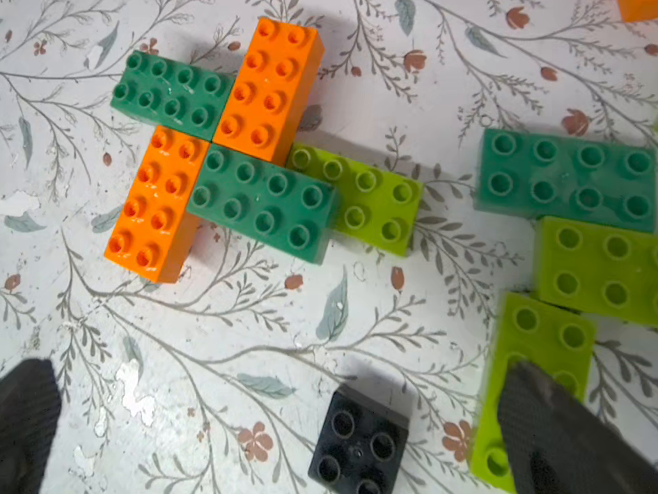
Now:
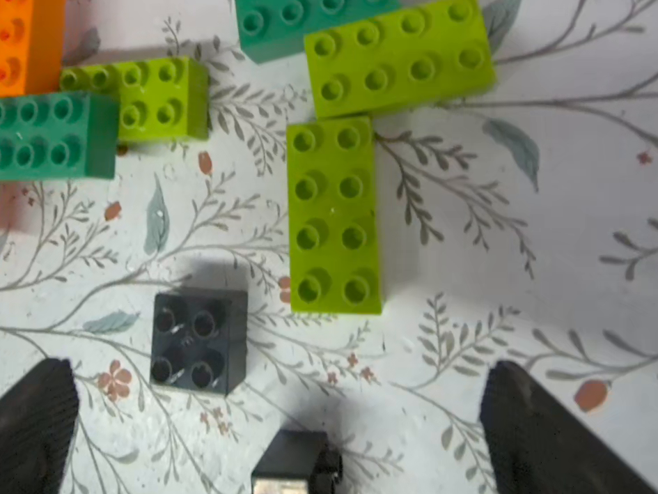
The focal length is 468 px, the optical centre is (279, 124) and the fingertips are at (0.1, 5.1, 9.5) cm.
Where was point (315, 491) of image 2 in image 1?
out of view
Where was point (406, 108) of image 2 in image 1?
[623, 320]
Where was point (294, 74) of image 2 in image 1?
[509, 234]
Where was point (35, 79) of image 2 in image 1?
[279, 149]
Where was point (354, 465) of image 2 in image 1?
out of view
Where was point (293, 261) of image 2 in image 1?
[484, 426]
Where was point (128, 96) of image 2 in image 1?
[357, 197]
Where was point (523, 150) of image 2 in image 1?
out of view
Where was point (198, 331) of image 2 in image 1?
[375, 450]
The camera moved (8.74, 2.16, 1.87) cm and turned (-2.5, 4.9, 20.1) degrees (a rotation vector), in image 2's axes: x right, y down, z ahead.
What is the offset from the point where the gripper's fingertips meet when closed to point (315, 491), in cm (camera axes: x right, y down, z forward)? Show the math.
In image 1: out of view, so can't triangulate
Depth ≈ 14.7 cm
Right of the camera ≈ 1.2 cm
Down from the camera ≈ 10.8 cm
From the fingertips = (right, down, depth) - fingertips = (1.2, 10.8, 14.7) - (0.1, 5.1, 9.5) = (1.1, 5.7, 5.2) cm
Would the fingertips close on that exact spot? no
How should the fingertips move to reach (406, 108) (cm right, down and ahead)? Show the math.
In image 1: (623, 320)
Lens distortion: small
With the camera's turn undone = (623, 320) rotated by (2.5, -4.9, -20.1) degrees = (601, 173)
Shift in x = 601 - 406 = 195 px
Pixels from centre = 601 - 279 = 322 px
Depth = (focal length · move right - pixels from centre · move ahead) / shift = (468 · 8.74 - 322 · 1.87) / 195 = (4090.32 - 602.14) / 195 = 3488.18 / 195 = 17.9 cm
Right of the camera = (x - centre x) · depth / focal length = (406 - 279) · 17.9 / 468 = 4.9 cm
Down from the camera = (y - centre y) · depth / focal length = (108 - 124) · 17.9 / 468 = -0.6 cm
From the fingertips = (right, down, depth) - fingertips = (4.9, -0.6, 17.9) - (0.1, 5.1, 9.5) = (4.8, -5.7, 8.4) cm
Would the fingertips close on that exact spot? no
